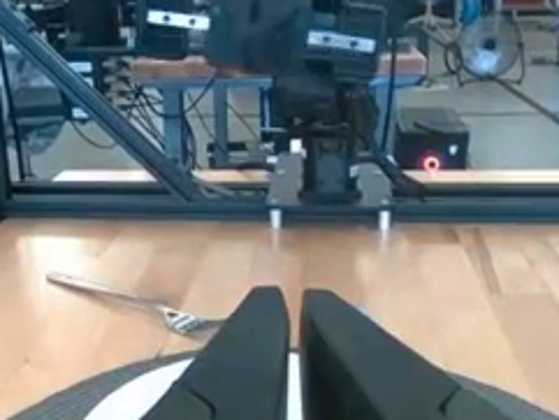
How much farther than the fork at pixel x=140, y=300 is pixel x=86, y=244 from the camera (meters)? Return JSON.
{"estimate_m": 0.119}
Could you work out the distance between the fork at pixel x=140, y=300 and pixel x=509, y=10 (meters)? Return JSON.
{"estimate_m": 4.254}
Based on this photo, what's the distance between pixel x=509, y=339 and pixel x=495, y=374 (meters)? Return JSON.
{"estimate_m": 0.052}
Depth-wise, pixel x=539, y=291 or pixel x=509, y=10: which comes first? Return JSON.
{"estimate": "pixel x=539, y=291"}
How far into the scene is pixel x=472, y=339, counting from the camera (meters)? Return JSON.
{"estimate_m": 0.575}
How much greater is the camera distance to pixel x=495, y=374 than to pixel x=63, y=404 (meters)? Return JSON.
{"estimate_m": 0.087}
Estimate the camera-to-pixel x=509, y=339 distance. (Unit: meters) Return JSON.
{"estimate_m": 0.576}
